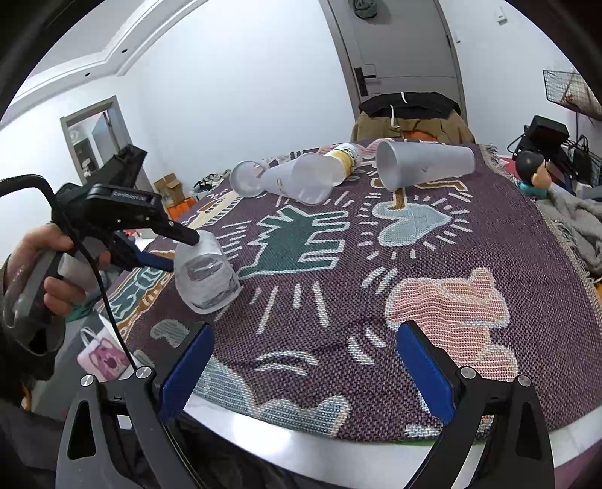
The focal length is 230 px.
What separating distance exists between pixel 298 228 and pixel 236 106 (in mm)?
1929

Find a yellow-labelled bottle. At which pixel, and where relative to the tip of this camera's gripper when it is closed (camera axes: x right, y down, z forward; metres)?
(346, 154), offset (0.080, -0.238, 0.284)

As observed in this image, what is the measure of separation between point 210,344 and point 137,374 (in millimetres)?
44

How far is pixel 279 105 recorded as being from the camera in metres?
1.577

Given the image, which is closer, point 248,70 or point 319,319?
point 319,319

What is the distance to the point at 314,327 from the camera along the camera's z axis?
19.2 centimetres

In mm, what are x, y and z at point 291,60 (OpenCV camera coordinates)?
(-98, -1515, 1289)

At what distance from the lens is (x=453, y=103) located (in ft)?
2.251

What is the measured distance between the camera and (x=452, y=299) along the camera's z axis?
165 mm

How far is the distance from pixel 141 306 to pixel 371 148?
58.1 cm

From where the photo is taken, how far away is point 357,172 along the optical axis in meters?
0.461

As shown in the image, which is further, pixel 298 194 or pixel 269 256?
pixel 298 194

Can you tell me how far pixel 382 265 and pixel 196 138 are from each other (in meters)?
2.402

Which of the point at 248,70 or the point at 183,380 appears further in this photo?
the point at 248,70

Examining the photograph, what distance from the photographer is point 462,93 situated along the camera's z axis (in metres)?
1.058

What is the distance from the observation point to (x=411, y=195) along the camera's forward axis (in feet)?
1.068

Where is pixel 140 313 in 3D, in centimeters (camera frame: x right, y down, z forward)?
(-23.7, 8.0, 26.8)

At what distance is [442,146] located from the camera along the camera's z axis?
12.53 inches
